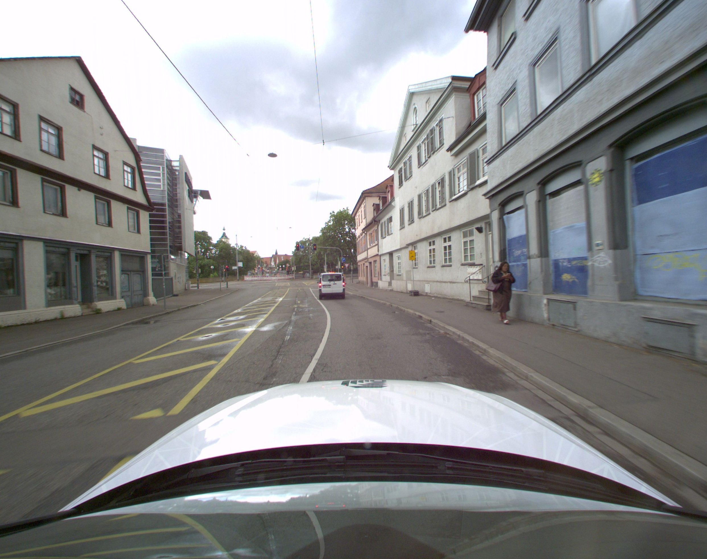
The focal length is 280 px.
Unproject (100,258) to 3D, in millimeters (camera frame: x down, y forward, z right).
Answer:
(-1198, 15754, -14105)

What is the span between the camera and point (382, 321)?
926 centimetres

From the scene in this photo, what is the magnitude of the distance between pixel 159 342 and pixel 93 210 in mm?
12935

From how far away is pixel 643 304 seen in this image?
13.4 ft

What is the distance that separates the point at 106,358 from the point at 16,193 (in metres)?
11.5

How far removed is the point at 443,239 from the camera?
15.1m

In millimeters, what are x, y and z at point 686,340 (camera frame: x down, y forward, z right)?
(790, 3532, 4394)

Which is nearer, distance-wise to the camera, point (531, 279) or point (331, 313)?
point (531, 279)

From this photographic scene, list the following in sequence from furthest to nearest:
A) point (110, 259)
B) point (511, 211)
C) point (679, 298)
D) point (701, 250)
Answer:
point (110, 259) → point (511, 211) → point (679, 298) → point (701, 250)

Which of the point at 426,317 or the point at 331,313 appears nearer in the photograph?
the point at 426,317

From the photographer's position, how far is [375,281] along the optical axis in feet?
102

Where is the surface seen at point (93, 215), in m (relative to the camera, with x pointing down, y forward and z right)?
(-3.39, 15.11, -13.92)

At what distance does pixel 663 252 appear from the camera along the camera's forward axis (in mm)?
4017

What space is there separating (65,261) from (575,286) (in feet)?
66.5

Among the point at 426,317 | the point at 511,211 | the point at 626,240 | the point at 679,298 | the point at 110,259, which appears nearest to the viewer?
the point at 679,298

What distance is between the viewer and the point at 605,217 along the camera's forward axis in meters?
4.70

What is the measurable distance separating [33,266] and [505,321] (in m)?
18.3

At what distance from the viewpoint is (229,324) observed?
9.70m

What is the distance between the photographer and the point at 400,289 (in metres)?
22.0

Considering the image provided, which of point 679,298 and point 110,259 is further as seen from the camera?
point 110,259

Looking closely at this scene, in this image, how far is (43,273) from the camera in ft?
40.9

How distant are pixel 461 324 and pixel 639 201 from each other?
427cm

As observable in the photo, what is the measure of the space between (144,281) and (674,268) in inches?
951
